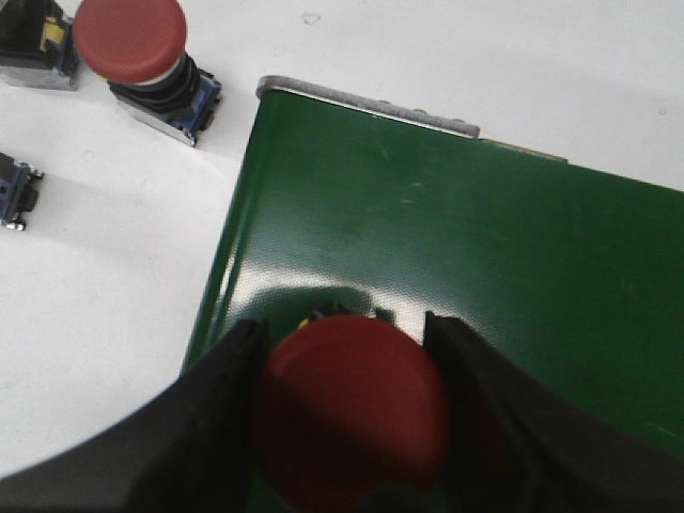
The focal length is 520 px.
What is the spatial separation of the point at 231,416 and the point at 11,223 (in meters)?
0.194

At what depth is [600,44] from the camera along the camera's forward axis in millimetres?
270

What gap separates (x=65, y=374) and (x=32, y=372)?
0.049ft

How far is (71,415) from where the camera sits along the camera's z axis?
236 millimetres

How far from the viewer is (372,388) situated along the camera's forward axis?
10.0 centimetres

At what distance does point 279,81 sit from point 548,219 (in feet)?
0.348

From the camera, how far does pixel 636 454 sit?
2.71 inches

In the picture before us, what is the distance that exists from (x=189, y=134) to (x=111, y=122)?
4.8cm

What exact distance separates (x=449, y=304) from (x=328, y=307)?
0.135 ft

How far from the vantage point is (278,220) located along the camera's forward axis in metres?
0.180

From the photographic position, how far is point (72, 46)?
0.801ft

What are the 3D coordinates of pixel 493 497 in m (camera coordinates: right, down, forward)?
(0.024, 0.043, 0.085)

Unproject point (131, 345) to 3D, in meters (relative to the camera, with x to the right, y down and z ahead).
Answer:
(-0.096, 0.052, 0.241)

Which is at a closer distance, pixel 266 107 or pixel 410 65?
pixel 266 107

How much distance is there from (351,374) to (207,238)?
0.536ft

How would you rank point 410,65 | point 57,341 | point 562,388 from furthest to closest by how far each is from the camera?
point 410,65 → point 57,341 → point 562,388

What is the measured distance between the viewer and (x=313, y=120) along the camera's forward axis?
18.5cm

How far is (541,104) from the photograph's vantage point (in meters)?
0.264

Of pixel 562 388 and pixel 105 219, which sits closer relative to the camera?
pixel 562 388

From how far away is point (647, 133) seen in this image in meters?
0.263

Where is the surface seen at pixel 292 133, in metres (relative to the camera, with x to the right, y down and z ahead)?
(-0.018, -0.035, 0.184)

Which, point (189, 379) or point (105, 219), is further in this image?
point (105, 219)

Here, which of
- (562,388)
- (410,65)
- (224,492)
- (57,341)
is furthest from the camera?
(410,65)
